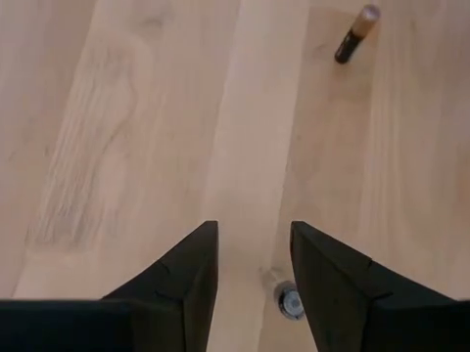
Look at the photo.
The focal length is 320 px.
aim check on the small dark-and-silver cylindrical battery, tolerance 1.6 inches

no

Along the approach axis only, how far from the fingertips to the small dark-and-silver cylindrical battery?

~3.4 inches

